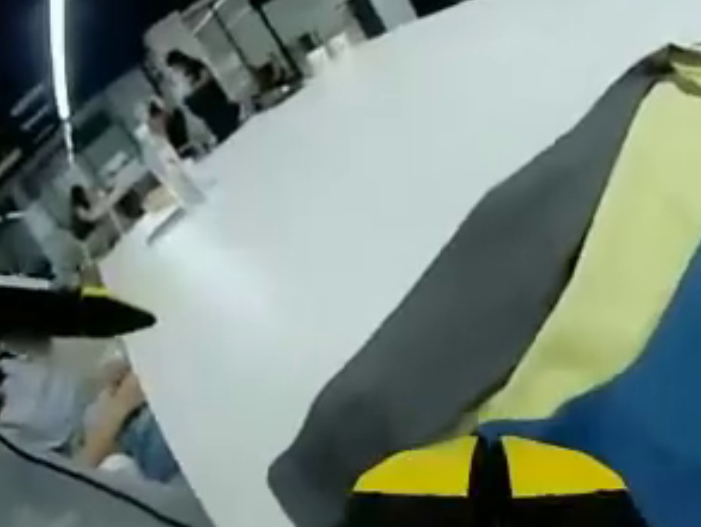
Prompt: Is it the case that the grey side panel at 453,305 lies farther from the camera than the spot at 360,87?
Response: No.

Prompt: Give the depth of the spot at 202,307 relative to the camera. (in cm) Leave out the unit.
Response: 62.4

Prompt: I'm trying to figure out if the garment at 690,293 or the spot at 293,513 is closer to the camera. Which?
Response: garment at 690,293

